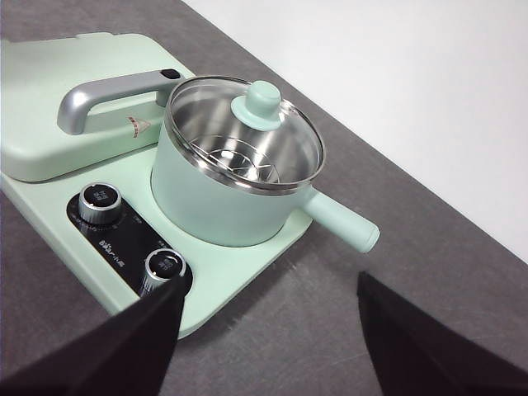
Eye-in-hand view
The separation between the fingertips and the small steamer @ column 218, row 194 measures 7.8 in.
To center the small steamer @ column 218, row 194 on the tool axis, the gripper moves 1.8 in left and 1.5 in down.
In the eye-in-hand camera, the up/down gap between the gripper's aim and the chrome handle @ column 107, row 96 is 1.4 in up.
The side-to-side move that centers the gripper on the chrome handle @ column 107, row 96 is 5.8 in left.
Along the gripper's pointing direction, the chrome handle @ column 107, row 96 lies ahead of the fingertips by 9.5 in.
